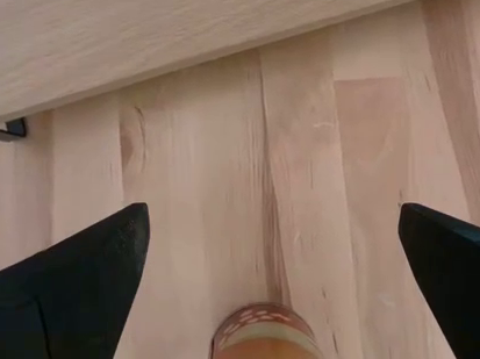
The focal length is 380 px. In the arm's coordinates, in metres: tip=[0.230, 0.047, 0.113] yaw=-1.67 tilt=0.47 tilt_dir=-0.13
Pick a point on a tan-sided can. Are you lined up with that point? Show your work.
Tan-sided can: pixel (265, 339)
Where the gripper would land: (257, 204)
Error right in the image ≈ 0.003 m
Error up in the image ≈ -0.066 m
Image right, in the arm's axes = (cos(yaw), sin(yaw)) = (cos(-1.67), sin(-1.67)) = (-0.099, -0.995)
Image up, in the arm's axes = (-sin(yaw), cos(yaw)) = (0.995, -0.099)
Move = error right × image right + error up × image up = 0.003 × (-0.099, -0.995) + (-0.066) × (0.995, -0.099) = (-0.066, 0.004) m
Target = tip + move = (0.230, 0.047) + (-0.066, 0.004) = (0.164, 0.051) m
Length of the move = √((-0.066)² + 0.004²) = 0.066 m
Lined up (within 0.02 m)? 0.066 ≥ 0.02, so no
